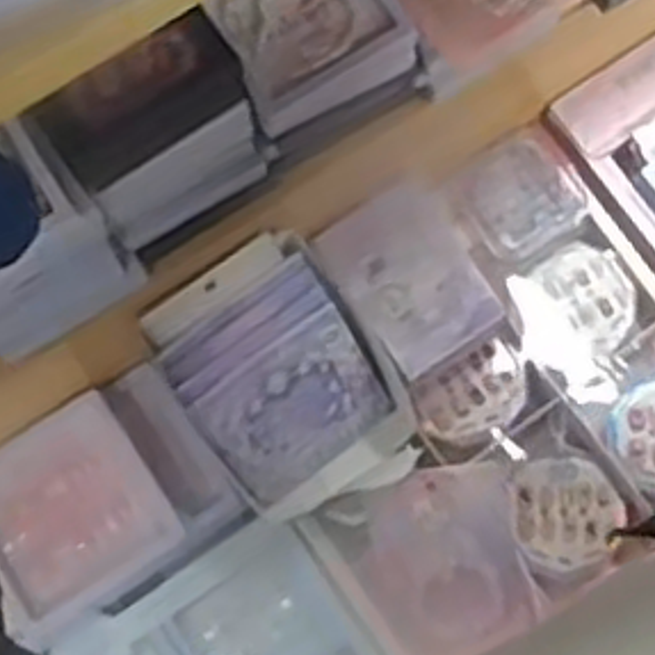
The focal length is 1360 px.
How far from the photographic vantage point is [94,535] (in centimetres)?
84.8

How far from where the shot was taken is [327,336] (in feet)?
2.770

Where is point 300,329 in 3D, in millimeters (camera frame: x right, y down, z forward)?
(-16, 1, 832)

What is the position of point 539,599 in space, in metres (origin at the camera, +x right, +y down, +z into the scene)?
(0.136, 0.174, 0.868)

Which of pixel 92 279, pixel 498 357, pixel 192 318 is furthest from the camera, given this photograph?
pixel 498 357

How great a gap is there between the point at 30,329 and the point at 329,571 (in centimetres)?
26.1

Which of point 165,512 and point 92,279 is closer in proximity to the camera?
point 92,279

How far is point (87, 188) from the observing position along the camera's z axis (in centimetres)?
67.6

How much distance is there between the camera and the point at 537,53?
89.5cm

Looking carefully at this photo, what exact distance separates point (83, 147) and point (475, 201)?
0.327 m

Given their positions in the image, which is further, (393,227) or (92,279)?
(393,227)

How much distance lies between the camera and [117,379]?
34.68 inches

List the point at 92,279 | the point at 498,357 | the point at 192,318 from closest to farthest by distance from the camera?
the point at 92,279 < the point at 192,318 < the point at 498,357

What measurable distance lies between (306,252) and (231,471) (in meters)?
0.147

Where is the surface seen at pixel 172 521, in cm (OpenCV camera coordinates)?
(-9.4, 11.8, 84.7)

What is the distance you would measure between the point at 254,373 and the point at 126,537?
13.0 cm

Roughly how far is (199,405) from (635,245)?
314mm

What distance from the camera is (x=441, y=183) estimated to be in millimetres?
902

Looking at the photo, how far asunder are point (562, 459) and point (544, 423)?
0.028 m

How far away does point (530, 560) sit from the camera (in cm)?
88.6

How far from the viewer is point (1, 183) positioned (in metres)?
0.361

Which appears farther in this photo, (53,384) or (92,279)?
(53,384)

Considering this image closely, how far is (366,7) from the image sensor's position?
69.2 cm
